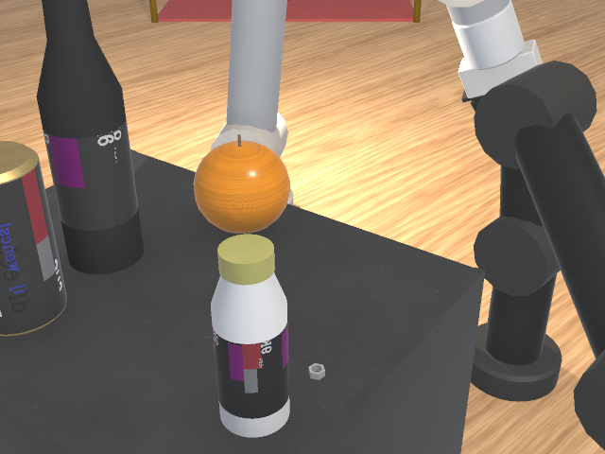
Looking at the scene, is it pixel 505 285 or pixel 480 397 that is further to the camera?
pixel 480 397

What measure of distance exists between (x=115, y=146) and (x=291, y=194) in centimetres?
61.1

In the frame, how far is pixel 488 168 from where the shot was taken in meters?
1.30

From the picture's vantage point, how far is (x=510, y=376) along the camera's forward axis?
0.79 m

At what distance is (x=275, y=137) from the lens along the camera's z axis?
1080 mm

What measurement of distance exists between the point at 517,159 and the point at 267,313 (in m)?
0.37

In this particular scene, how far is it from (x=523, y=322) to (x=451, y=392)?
202 mm

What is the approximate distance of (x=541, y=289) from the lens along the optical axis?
76.1 cm

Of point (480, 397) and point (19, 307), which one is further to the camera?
point (480, 397)

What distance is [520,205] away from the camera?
72.2 centimetres

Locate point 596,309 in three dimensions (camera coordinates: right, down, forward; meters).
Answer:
(0.216, 0.061, 0.558)

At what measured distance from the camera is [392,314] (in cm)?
54.5

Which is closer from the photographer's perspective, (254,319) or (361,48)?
(254,319)

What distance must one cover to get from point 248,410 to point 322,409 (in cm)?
5.3

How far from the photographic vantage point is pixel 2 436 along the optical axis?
480 millimetres

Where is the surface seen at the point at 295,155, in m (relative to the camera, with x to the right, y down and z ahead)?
(-0.013, -0.127, 1.349)

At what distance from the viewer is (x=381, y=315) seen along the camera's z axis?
0.54m
